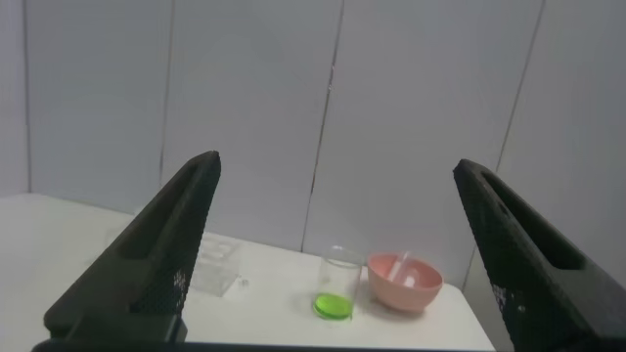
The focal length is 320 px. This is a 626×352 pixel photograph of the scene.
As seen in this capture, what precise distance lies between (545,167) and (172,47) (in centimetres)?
88.8

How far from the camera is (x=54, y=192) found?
0.895 metres

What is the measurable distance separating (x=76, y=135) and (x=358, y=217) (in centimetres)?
78.0

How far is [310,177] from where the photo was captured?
76.8 cm

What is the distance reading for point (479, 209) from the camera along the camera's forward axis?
0.104 m

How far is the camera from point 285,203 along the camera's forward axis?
2.597ft

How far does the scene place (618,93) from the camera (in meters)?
0.625

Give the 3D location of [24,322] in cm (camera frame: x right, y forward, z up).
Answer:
(-41.4, 45.6, -20.7)

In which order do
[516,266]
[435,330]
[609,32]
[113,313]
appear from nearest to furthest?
[113,313] < [516,266] < [435,330] < [609,32]

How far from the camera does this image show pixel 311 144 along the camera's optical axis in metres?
0.751

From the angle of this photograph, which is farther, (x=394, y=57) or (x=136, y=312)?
(x=394, y=57)

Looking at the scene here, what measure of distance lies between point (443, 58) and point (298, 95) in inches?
12.65

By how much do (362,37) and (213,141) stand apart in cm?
42.5

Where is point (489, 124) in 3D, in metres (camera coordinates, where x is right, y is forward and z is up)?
(0.386, 0.680, 0.118)

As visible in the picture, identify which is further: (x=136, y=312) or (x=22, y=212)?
(x=22, y=212)

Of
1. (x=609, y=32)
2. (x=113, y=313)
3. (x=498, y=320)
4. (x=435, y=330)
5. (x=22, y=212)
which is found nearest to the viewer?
(x=113, y=313)

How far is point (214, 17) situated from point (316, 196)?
479 millimetres

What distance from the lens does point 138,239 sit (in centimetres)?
8.0

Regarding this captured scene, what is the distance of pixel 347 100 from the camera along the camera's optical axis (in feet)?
2.352

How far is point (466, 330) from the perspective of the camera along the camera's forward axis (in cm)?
58.3

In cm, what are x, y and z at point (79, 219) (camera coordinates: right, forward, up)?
(-59.8, 81.5, -10.4)

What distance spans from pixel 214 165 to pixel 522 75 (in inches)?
29.38
